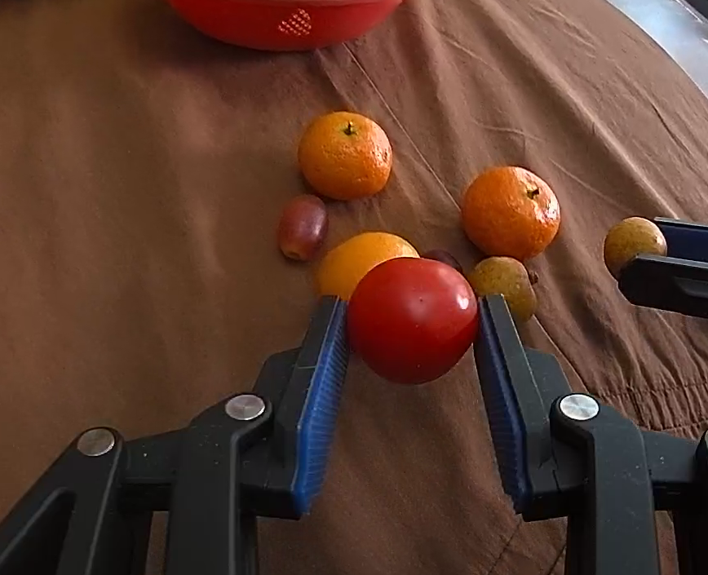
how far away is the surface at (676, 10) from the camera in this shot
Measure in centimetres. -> Roughly 150.9 centimetres.
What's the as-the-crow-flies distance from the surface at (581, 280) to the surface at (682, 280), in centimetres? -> roughly 6.4 centimetres
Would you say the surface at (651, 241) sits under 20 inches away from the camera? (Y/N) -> Y
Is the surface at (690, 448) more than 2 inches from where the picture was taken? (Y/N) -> Y
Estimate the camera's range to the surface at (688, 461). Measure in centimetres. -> Approximately 6.8 centimetres.
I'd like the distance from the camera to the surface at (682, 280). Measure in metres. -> Maybe 0.142 metres.
